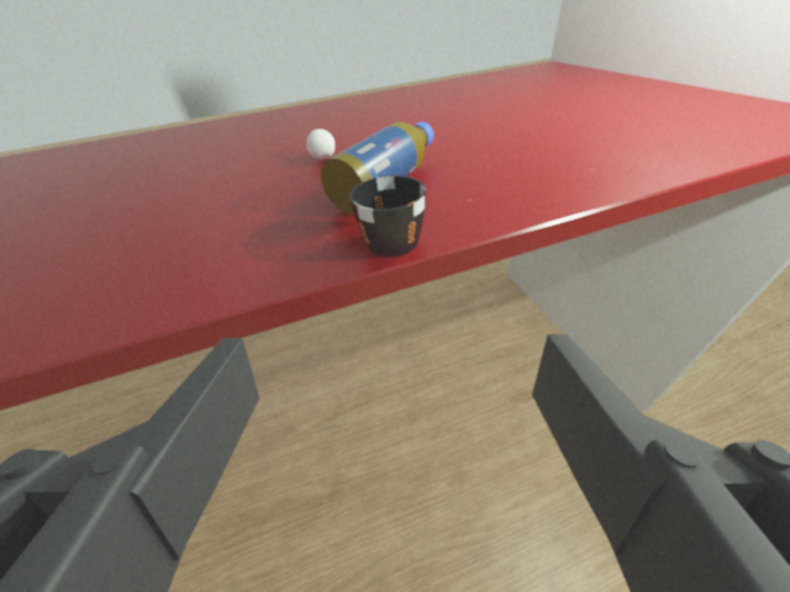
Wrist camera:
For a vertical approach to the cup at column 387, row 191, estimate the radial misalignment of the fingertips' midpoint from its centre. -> 0.21 m
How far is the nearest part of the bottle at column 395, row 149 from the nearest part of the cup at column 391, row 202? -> 0.02 m
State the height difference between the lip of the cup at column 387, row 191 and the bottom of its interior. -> 0.05 m
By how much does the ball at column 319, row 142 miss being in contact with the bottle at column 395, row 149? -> 0.09 m
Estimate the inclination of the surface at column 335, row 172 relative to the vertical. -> 0 deg
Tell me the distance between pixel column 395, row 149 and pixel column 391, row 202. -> 0.08 m
